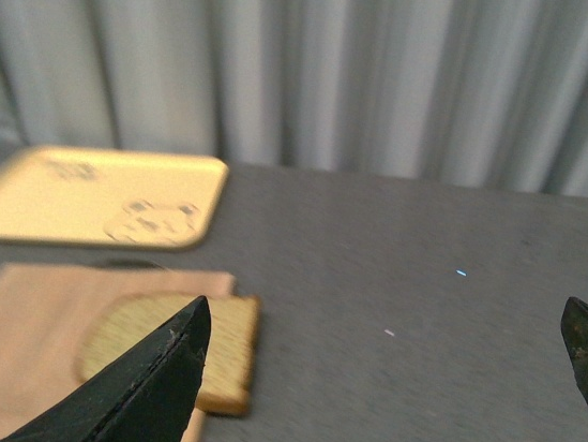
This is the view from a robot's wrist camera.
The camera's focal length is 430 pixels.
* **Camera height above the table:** 34.4 cm
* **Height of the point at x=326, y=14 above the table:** 24.4 cm
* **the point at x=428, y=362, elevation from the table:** 0.0 cm
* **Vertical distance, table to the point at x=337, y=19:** 24.0 cm
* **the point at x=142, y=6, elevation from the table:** 23.7 cm
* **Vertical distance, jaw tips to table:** 27.1 cm
